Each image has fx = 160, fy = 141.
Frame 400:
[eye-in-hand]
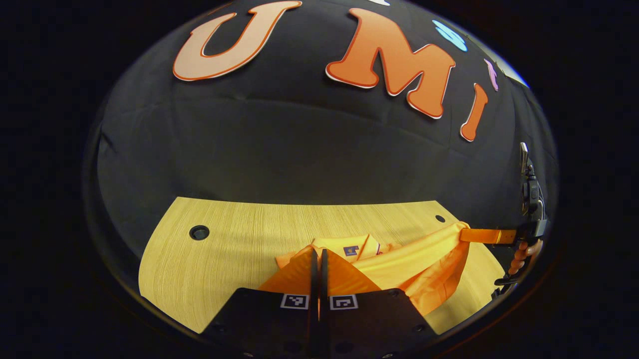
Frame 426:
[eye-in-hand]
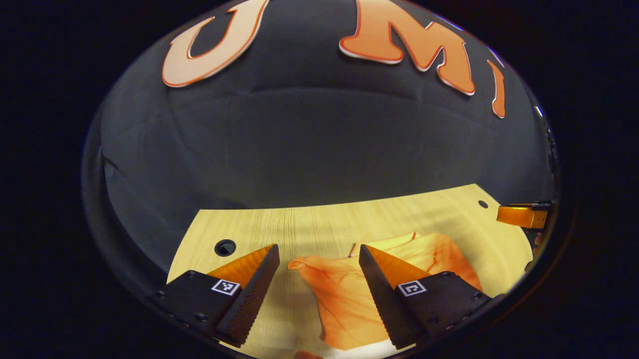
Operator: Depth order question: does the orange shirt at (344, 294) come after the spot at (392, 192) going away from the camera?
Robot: no
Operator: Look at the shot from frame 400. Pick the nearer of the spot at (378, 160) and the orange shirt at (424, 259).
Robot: orange shirt at (424, 259)
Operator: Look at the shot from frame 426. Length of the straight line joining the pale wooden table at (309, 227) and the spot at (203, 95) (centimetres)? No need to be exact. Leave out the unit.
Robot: 40
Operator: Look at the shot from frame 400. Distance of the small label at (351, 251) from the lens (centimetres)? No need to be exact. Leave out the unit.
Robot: 34
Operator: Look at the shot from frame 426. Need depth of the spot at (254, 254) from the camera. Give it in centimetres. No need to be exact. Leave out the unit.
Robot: 12
